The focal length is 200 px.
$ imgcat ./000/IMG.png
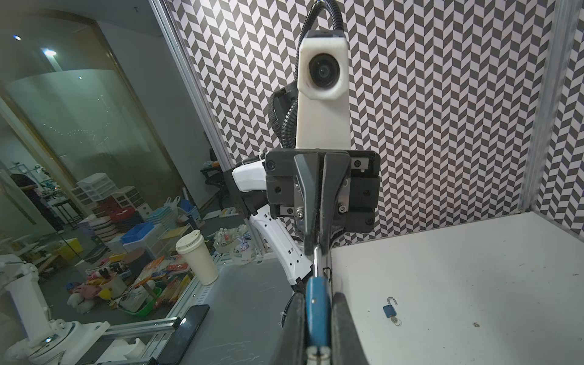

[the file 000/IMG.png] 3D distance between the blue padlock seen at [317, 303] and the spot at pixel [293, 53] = 64.5 cm.
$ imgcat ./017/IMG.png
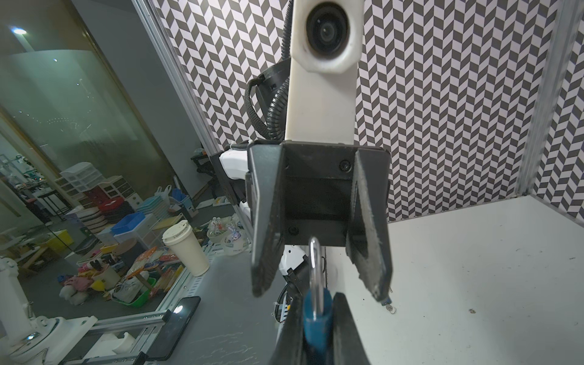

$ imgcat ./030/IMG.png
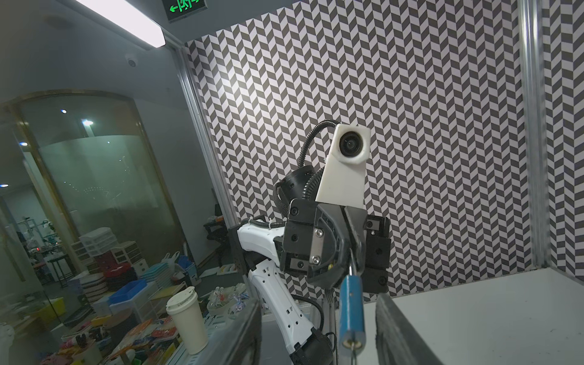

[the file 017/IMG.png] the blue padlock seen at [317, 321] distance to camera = 6.7 cm.
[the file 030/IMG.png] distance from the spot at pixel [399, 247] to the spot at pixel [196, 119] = 78.6 cm.
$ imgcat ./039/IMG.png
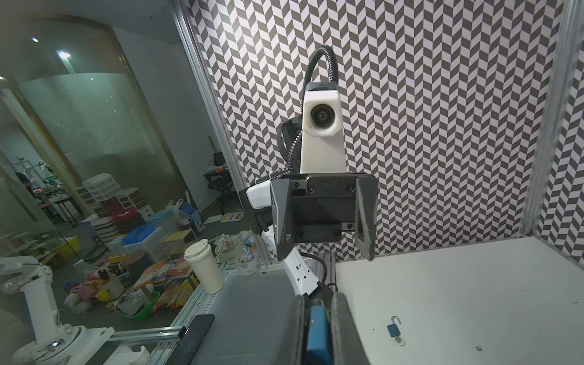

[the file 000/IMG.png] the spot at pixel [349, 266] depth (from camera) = 67.2 cm.
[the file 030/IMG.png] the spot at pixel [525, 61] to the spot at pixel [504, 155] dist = 24.6 cm.
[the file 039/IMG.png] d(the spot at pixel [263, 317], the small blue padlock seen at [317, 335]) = 68.7 cm.
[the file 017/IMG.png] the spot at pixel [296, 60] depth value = 10.3 cm.
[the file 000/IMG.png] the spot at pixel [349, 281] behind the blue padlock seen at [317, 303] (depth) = 54.5 cm.
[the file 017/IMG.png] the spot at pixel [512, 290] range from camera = 45.5 cm.
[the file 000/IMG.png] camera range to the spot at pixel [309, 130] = 16.2 cm.
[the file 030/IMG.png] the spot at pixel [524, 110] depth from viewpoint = 60.4 cm.
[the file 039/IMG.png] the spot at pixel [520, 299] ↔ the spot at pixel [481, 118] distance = 48.9 cm.
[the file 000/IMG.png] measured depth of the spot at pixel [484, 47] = 54.7 cm.
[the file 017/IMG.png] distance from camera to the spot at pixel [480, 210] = 67.5 cm.
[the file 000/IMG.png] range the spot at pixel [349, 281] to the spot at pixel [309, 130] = 56.1 cm.
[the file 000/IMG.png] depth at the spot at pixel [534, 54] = 54.6 cm.
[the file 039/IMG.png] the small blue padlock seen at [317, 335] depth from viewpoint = 6.7 cm.
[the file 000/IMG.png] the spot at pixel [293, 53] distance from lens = 57.2 cm.
